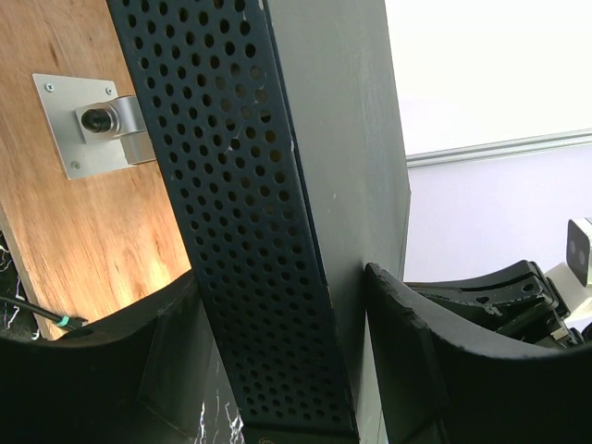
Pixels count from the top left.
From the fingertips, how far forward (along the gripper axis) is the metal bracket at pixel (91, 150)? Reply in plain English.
22 centimetres from the fingertips.

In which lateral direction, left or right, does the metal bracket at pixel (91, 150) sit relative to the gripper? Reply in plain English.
Pretty sure it's left.

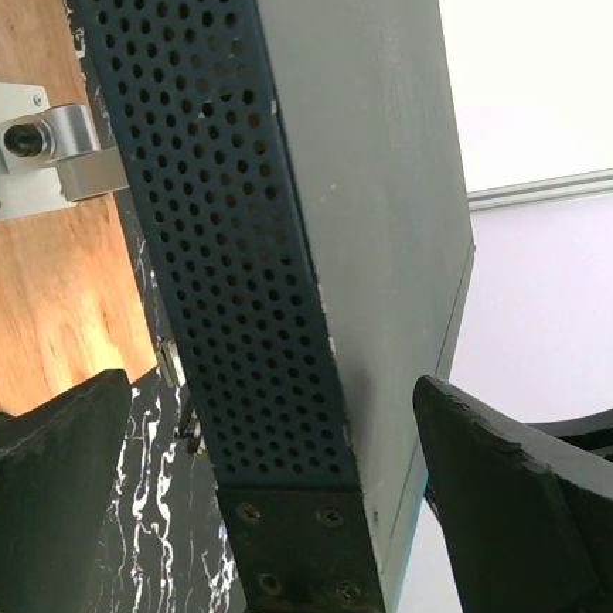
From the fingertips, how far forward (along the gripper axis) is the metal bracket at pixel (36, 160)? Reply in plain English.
26 centimetres from the fingertips.

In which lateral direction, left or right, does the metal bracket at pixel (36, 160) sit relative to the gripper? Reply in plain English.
Pretty sure it's left.

